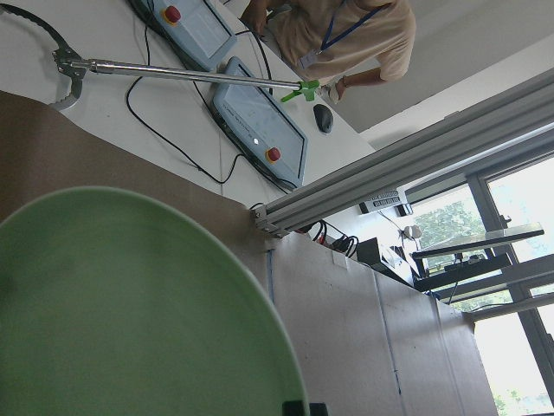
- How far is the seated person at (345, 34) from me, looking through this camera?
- approximately 63.3 inches
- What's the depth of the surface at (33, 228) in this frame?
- approximately 7.9 inches
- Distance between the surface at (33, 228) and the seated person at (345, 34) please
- approximately 64.0 inches
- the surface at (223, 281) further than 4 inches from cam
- yep
